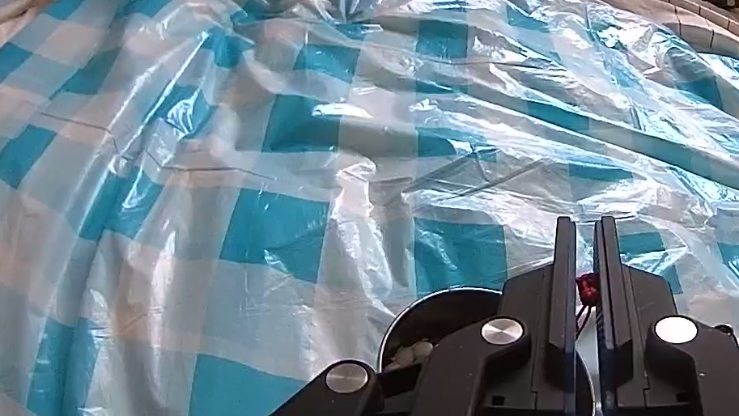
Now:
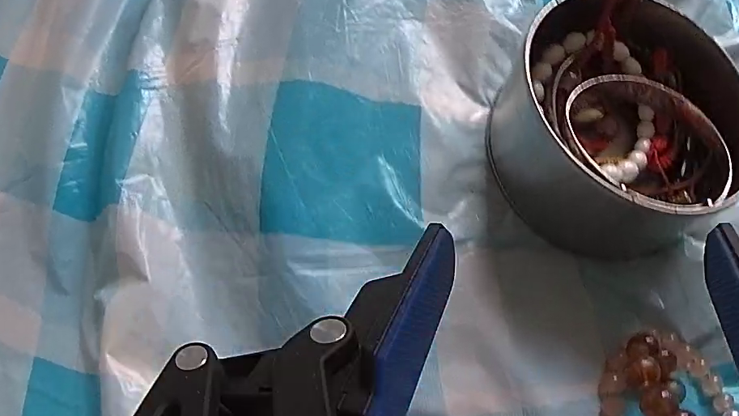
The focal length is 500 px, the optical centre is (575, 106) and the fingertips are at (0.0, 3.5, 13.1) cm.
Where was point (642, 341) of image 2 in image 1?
out of view
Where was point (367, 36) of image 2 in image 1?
[265, 320]
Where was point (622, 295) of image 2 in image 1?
out of view
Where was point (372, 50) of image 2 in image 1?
[270, 333]
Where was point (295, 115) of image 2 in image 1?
[210, 384]
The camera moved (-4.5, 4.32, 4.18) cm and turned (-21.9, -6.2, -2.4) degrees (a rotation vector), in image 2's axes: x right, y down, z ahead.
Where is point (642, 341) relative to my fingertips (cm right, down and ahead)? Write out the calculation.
Same point in image 1: out of view, so can't triangulate
Estimated depth ≈ 14.8 cm
Right of the camera ≈ 2.2 cm
Down from the camera ≈ 7.6 cm
Offset = (right, down, depth) − fingertips = (2.2, 7.6, 14.8) − (0.0, 3.5, 13.1) = (2.2, 4.1, 1.7) cm
Is that point where the fingertips would close? no
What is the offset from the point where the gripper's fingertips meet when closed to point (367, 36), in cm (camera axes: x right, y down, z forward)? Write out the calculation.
Same point in image 1: (265, 320)
Lens distortion: too large to triangulate
Estimated depth ≈ 18.4 cm
Right of the camera ≈ -8.2 cm
Down from the camera ≈ -2.8 cm
Offset = (right, down, depth) − fingertips = (-8.2, -2.8, 18.4) − (0.0, 3.5, 13.1) = (-8.2, -6.3, 5.3) cm
Is that point where the fingertips would close? no
